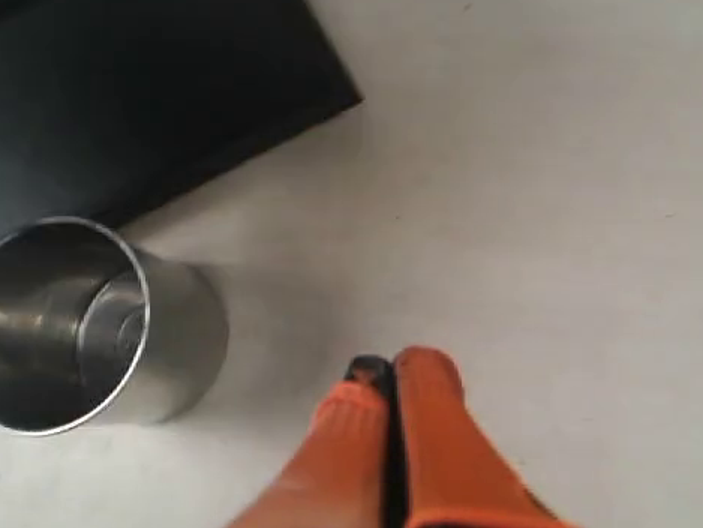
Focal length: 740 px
[INFO] the mug at (72, 324) observed depth (centimetres): 37
[INFO] the spot at (432, 522) camera distance (centimetres): 7
[INFO] the spot at (666, 150) depth value (centimetres): 33
[INFO] greater camera distance (the spot at (456, 465), the spot at (45, 44)): spot at (45, 44)
[INFO] distance from the spot at (45, 44) to the mug at (72, 324) (centimetres): 16
[INFO] viewer distance to the spot at (679, 83) (centimetres): 33
[INFO] the spot at (460, 341) distance from viewpoint (centimetres): 33
